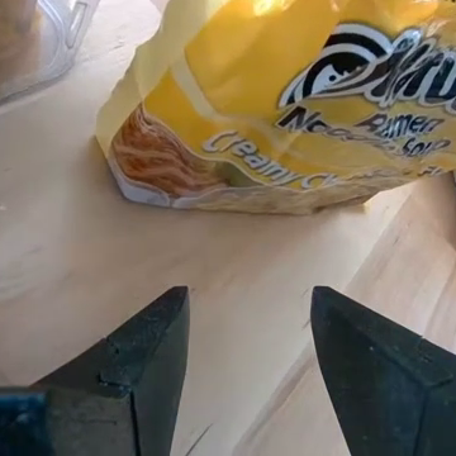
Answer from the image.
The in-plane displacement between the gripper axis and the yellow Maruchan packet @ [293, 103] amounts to 0.007 meters right and 0.051 meters up.
